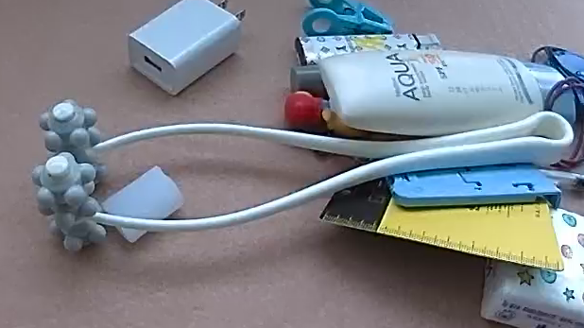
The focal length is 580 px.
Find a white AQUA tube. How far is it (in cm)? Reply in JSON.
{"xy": [428, 91], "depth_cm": 23.7}
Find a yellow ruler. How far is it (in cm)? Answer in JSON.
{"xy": [475, 235], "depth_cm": 21.1}
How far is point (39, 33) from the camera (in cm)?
29.4
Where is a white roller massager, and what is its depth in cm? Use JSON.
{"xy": [78, 183], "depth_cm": 20.3}
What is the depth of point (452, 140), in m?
0.240
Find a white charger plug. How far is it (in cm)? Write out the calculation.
Pixel: (184, 42)
Edge pixels: (139, 73), (228, 10)
Apparent span = sqrt((228 - 139)^2 + (73 - 10)^2) = 109 px
True span ≈ 5.3 cm
Depth = focal length * true span / apparent span = 580 * 5.3 / 109 = 28.2 cm
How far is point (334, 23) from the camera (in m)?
0.296
